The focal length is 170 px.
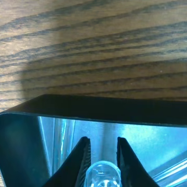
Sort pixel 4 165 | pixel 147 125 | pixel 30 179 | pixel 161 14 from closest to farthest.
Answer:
pixel 147 125 → pixel 161 14 → pixel 4 165 → pixel 30 179

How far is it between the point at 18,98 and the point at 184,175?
0.15 m

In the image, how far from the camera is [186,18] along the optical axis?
0.10 m

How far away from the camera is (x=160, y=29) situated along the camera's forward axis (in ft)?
0.35

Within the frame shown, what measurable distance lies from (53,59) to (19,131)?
0.06m

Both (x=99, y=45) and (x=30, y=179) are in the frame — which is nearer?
(x=99, y=45)

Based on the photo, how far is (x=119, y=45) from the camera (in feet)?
0.38

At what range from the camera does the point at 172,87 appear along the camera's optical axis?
117 mm

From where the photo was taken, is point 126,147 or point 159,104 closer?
point 126,147

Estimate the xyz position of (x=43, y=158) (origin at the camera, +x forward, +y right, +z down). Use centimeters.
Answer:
(15.7, -4.5, 5.9)

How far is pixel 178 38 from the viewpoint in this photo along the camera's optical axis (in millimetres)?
106

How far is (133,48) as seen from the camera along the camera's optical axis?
0.371 ft

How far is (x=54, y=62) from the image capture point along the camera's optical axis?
5.07 inches

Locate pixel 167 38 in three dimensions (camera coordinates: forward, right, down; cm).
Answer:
(10.7, 4.8, -3.6)

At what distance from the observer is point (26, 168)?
0.14m

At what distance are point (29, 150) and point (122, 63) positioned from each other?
0.335 ft
